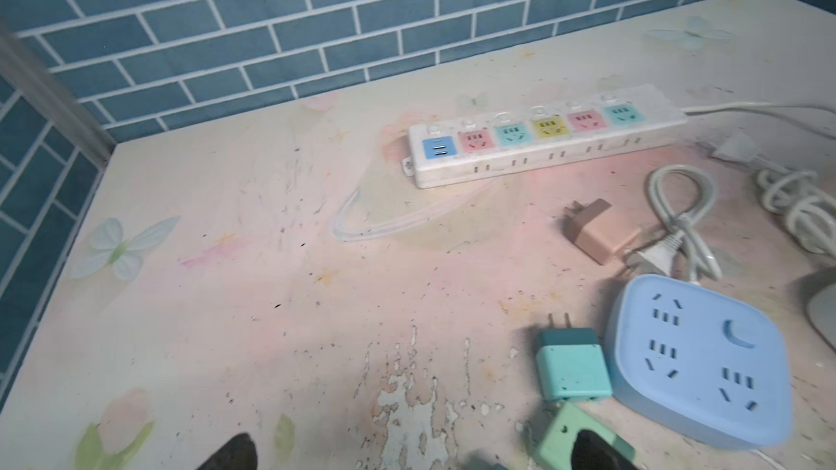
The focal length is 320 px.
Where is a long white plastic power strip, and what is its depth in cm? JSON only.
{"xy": [630, 119], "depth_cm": 35.0}
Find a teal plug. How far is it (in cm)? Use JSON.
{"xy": [569, 357], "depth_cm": 22.6}
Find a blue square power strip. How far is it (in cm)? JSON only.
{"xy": [697, 361], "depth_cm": 21.4}
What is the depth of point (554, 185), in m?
0.35
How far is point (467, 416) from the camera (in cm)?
23.5
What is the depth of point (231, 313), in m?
0.30
